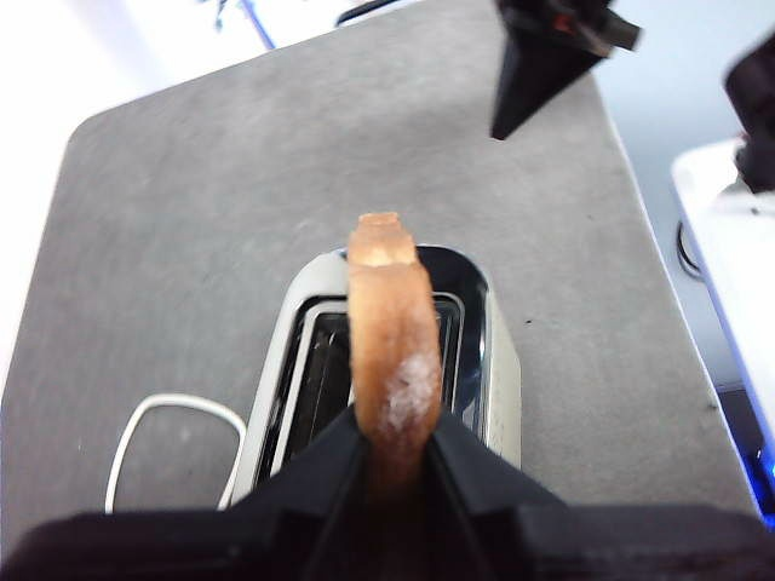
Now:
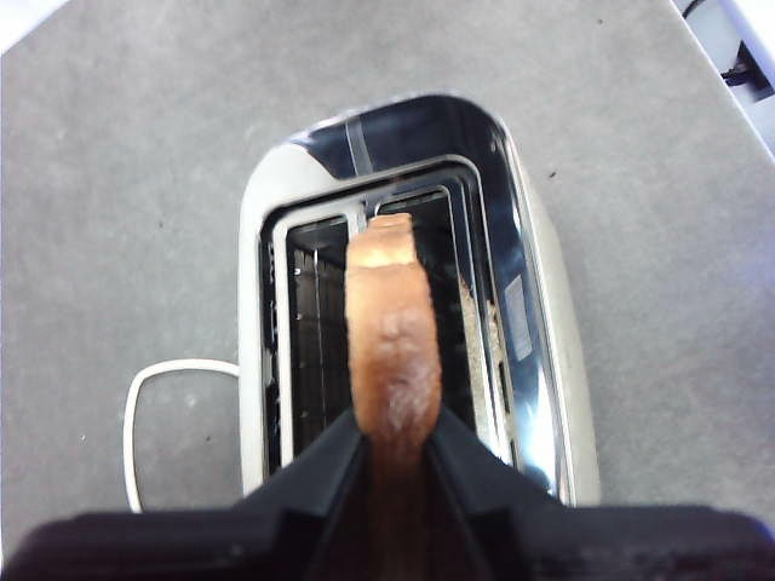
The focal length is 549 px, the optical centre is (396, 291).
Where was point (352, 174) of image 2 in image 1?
hidden
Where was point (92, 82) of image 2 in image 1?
[183, 152]
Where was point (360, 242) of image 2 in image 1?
moved
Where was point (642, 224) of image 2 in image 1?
[589, 378]
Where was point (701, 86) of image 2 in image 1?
[654, 284]
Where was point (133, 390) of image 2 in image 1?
[138, 413]
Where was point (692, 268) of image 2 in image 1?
[620, 422]
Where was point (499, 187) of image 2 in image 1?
[474, 322]
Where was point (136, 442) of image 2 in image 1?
[125, 459]
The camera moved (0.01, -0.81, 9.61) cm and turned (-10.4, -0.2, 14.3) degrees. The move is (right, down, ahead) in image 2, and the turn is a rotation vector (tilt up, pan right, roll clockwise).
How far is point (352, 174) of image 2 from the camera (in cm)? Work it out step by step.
Same point in image 1: hidden, so can't triangulate
Depth ≈ 27.9 cm
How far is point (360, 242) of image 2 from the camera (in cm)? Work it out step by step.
Same point in image 1: it moved, so can't triangulate
Depth ≈ 12.1 cm
